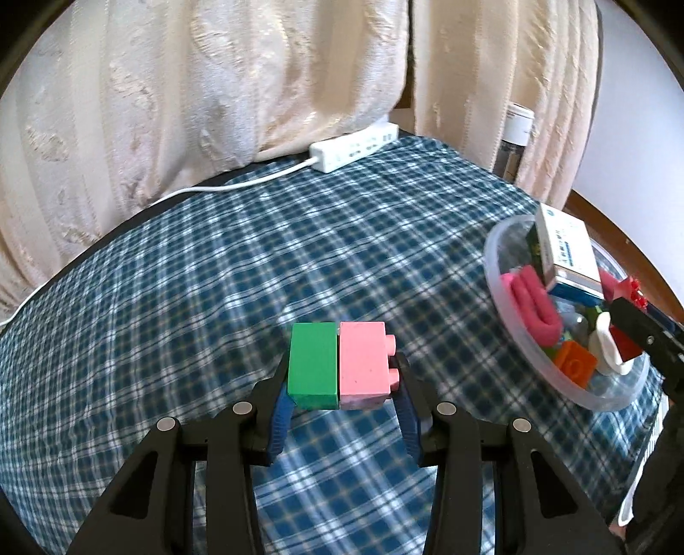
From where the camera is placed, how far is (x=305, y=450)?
14.1 cm

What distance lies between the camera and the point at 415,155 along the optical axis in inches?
15.76

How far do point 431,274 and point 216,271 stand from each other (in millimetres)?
208

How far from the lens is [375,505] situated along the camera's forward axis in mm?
115

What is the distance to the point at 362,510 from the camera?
11.4 centimetres

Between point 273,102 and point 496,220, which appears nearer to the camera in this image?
point 496,220

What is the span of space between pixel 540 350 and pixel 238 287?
0.247 meters

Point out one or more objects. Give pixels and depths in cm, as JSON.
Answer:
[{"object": "joined green block", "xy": [312, 361], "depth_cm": 9.7}, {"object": "checked cloth", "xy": [214, 278], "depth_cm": 23.8}]

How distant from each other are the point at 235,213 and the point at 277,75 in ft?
0.722

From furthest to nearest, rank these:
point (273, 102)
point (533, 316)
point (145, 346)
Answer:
1. point (273, 102)
2. point (145, 346)
3. point (533, 316)

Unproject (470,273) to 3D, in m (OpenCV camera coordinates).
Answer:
(0.119, -0.015, 0.224)

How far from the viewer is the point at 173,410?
0.501ft

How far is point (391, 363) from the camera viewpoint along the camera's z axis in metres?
0.106

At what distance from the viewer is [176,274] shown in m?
0.246

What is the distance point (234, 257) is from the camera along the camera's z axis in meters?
0.254

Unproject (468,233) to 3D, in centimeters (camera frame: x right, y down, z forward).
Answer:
(13.6, -6.1, 25.9)

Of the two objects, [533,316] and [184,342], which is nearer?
[533,316]

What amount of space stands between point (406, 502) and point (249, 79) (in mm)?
453
